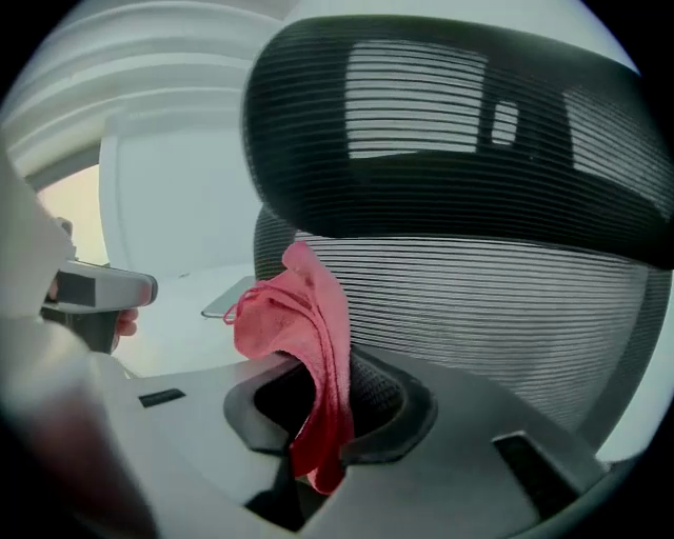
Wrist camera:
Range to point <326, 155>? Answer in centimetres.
6.6 centimetres
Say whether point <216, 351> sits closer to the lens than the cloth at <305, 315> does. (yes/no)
no
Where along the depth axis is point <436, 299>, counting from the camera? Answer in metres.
0.111 metres
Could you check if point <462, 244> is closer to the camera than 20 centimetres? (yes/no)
yes
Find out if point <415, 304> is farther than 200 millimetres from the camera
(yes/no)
no
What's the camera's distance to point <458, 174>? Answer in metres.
0.061 metres
